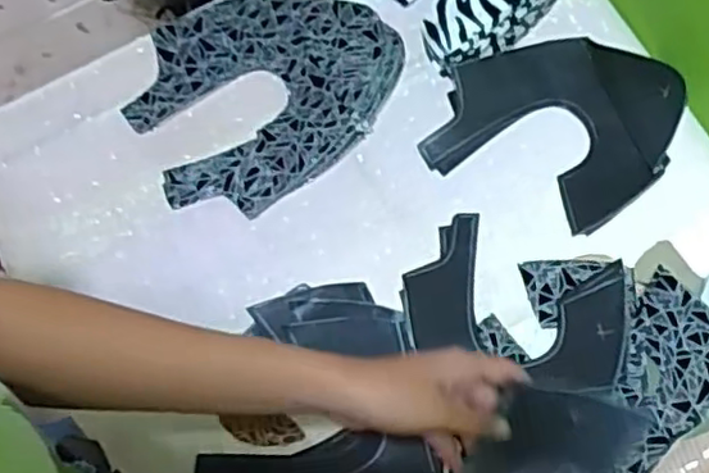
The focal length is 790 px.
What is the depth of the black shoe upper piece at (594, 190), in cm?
71.3
